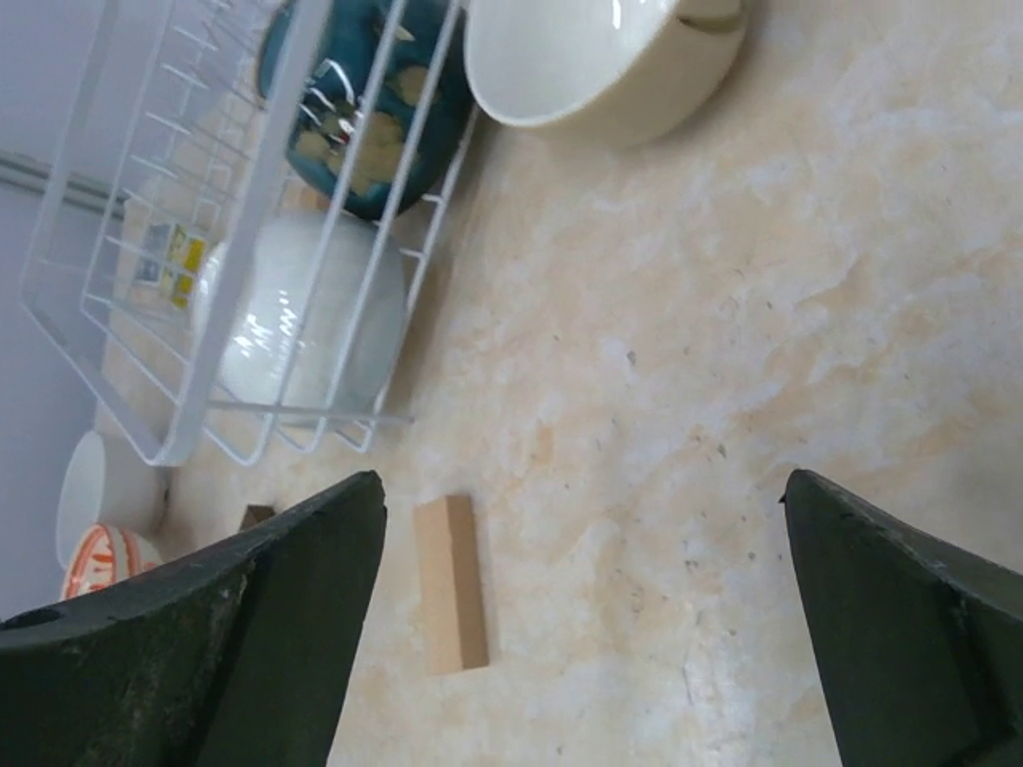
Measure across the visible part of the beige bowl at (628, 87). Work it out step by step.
Physical size ≈ 10.1 cm
Edges: (469, 73), (724, 73)
Size in the image = 724 − 469 = 255 px
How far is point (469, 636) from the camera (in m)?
0.294
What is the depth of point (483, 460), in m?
0.322
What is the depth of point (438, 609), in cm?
30.1
